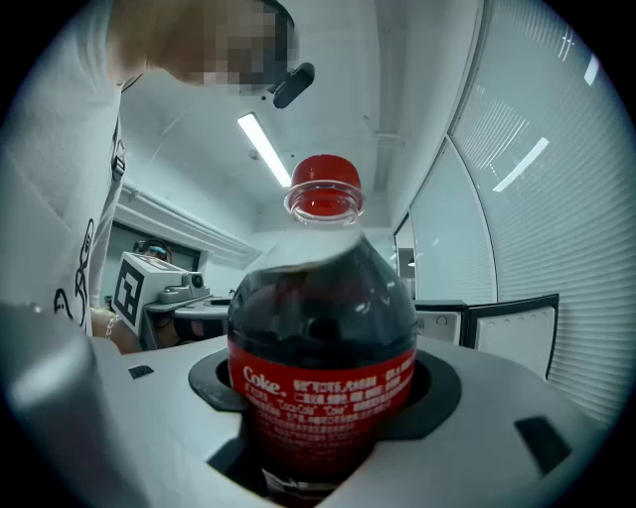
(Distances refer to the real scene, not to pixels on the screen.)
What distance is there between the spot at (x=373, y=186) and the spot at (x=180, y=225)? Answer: The distance of the spot at (x=373, y=186) from the spot at (x=180, y=225) is about 3.51 metres.
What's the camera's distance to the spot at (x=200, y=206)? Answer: The spot at (x=200, y=206) has a depth from the camera of 2.02 metres.
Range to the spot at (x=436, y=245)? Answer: The camera sees the spot at (x=436, y=245) at a depth of 1.16 metres.
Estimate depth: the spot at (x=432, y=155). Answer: As far as I can tell, the spot at (x=432, y=155) is 1.00 metres from the camera.
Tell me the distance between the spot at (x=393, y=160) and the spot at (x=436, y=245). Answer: The estimated distance from the spot at (x=436, y=245) to the spot at (x=393, y=160) is 1.84 metres.
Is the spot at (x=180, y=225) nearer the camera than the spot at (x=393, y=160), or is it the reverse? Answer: In the comparison between the spot at (x=180, y=225) and the spot at (x=393, y=160), the closer to the camera is the spot at (x=180, y=225).
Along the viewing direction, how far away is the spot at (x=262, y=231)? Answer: The range from the camera to the spot at (x=262, y=231) is 3.30 metres.
